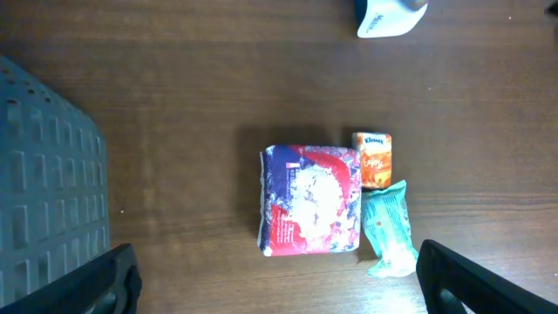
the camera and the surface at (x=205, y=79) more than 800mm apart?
No
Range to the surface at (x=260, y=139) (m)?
I'd estimate 0.399m.
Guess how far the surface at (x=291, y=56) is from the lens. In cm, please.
Roughly 41.5cm from the viewpoint.
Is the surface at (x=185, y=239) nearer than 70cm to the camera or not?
Yes
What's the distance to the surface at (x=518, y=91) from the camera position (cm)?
The camera is 46.3cm from the surface at (x=518, y=91).
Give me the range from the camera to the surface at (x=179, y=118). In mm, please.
The surface at (x=179, y=118) sits about 386mm away.
